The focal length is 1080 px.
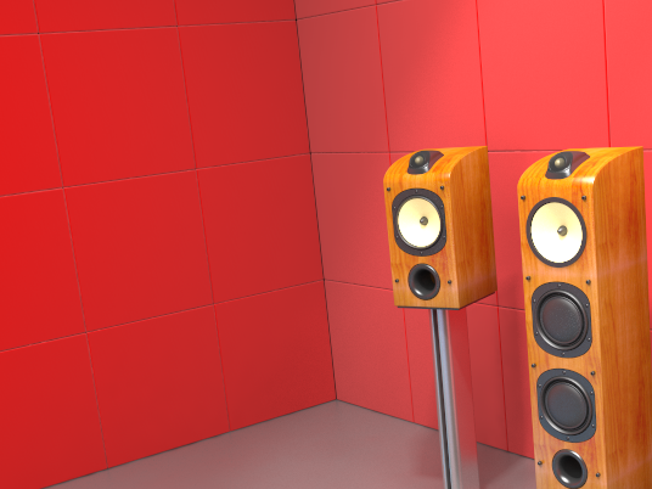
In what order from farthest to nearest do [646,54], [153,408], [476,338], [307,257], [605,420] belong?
[307,257] → [153,408] → [476,338] → [646,54] → [605,420]

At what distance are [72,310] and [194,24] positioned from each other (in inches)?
43.2

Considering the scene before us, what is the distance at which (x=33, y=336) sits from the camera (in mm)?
3646

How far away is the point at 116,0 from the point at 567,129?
1613 millimetres

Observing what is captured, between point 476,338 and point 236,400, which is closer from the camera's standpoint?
point 476,338

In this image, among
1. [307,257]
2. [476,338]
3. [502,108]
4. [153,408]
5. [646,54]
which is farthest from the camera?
[307,257]

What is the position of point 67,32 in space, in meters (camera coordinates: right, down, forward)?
(-0.85, -0.69, 3.66)

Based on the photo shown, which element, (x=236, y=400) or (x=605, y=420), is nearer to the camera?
(x=605, y=420)

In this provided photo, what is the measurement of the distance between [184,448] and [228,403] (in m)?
0.24

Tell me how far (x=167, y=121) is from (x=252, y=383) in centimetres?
104

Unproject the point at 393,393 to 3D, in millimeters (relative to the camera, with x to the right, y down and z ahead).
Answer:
(255, 562, 4035)

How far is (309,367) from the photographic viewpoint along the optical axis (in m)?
4.29

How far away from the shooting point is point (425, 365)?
12.6ft

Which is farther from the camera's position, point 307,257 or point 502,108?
point 307,257

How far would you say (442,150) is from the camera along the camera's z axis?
299 centimetres

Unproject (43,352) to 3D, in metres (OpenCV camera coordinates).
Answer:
(-0.95, 0.36, 3.67)

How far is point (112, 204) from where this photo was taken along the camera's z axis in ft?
12.4

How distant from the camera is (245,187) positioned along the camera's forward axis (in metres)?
4.07

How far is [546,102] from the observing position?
3.17 metres

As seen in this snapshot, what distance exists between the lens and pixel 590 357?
245 cm

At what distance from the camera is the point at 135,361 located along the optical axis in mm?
3860

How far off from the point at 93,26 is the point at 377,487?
1794mm

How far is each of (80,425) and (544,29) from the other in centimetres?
203
